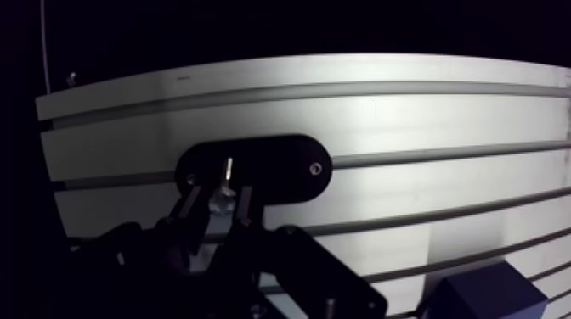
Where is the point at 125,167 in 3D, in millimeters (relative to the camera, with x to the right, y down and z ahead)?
(-114, -1, 217)

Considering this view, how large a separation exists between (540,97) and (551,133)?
38 mm

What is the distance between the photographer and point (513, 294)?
20.5cm

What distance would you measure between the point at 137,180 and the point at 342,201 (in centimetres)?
15.1

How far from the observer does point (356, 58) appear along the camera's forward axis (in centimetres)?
20.4

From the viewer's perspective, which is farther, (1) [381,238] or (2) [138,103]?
(1) [381,238]

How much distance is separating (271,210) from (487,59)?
0.664 feet

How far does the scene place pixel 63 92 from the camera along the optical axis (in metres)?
0.20

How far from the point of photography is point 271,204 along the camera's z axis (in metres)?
0.22

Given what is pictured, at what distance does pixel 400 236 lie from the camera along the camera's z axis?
239 mm

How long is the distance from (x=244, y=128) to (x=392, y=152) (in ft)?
0.34

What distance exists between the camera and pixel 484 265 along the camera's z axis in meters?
0.25

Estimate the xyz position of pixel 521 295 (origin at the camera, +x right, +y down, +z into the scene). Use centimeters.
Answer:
(19.9, 10.6, 20.1)

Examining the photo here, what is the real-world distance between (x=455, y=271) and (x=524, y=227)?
0.09m

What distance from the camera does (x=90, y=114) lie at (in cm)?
21.0

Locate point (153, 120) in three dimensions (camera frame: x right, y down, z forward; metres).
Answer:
(-0.088, -0.033, 0.209)

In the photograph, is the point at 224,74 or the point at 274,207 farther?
the point at 274,207

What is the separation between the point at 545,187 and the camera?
23.5cm

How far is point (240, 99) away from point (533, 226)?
295mm

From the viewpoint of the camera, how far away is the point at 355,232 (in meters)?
0.24
